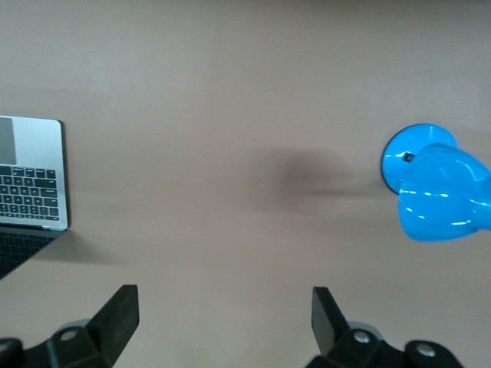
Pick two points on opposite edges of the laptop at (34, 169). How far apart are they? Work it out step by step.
Actual size ~ 23.9 cm
Endpoints: (34, 118), (34, 254)
Apparent size = 254 - 118 = 136 px
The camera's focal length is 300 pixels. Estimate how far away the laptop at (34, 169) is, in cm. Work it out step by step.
Distance from the camera = focal length * actual size / apparent size = 300 * 23.9 / 136 = 52.7 cm
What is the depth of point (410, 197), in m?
0.33
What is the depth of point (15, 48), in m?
0.51
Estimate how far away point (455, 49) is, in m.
0.51
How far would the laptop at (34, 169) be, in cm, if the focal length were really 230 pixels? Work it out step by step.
Distance from the camera = focal length * actual size / apparent size = 230 * 23.9 / 136 = 40.4 cm
